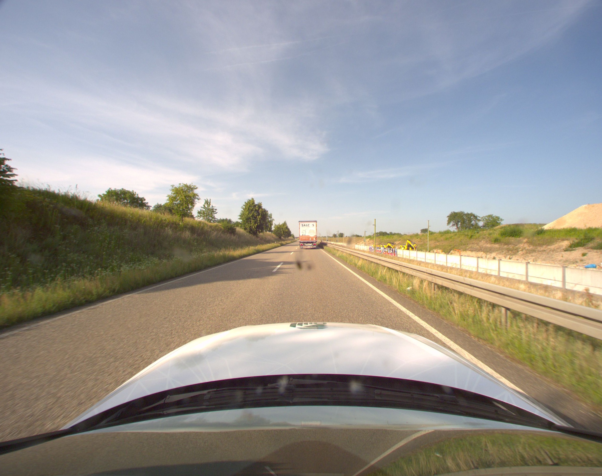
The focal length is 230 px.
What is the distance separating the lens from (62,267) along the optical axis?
27.6 ft

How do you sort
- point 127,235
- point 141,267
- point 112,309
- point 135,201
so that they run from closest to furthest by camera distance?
point 112,309, point 141,267, point 127,235, point 135,201

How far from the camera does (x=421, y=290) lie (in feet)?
18.5

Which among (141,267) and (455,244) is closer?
(141,267)

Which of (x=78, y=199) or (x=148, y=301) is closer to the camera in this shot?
(x=148, y=301)

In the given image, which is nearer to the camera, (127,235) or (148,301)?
(148,301)

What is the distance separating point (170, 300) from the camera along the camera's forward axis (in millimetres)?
5831

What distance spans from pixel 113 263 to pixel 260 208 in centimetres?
3937

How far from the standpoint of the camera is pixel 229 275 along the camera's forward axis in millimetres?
9925

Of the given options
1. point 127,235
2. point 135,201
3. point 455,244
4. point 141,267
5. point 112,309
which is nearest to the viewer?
point 112,309

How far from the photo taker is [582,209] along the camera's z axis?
2099 inches

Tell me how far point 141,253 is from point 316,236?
21741 mm

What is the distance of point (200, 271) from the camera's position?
461 inches

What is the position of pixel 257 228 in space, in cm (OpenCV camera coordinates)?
(-1031, -173, 4909)

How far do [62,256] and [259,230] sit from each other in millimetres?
39619

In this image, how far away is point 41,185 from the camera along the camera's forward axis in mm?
12422

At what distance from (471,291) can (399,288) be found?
7.35ft

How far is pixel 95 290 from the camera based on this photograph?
20.7 ft

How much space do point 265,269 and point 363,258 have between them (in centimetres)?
518

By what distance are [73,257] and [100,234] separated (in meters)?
3.37

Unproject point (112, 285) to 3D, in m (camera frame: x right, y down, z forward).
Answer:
(-5.76, 1.44, 6.73)

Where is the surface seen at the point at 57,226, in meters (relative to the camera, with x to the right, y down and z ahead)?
(-11.45, -0.47, 10.39)

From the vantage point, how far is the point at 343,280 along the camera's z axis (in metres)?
8.35
